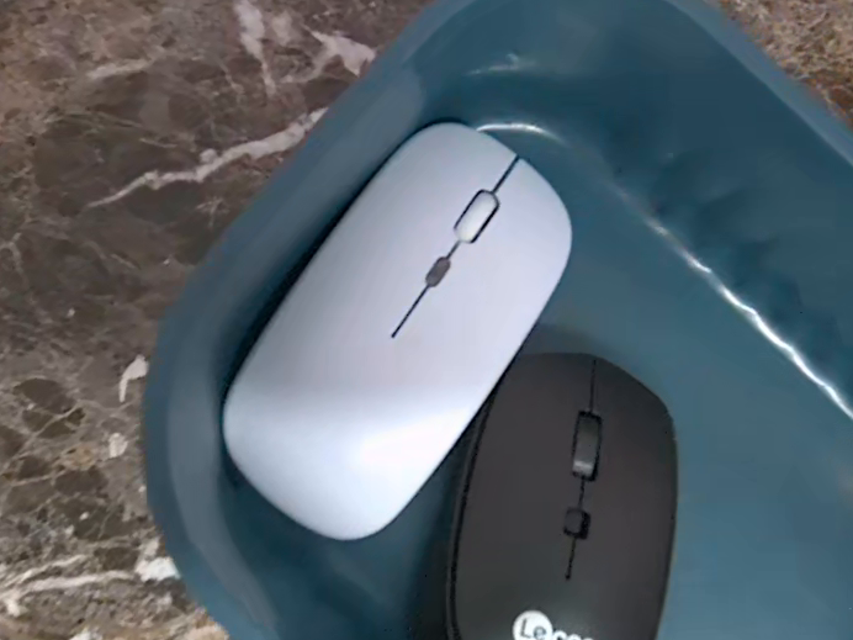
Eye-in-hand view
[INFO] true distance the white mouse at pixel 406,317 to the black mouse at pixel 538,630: 7.9 centimetres
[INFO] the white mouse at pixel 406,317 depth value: 21.3 centimetres
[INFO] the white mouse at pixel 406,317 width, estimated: 5.6 centimetres
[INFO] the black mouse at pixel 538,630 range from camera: 20.3 centimetres
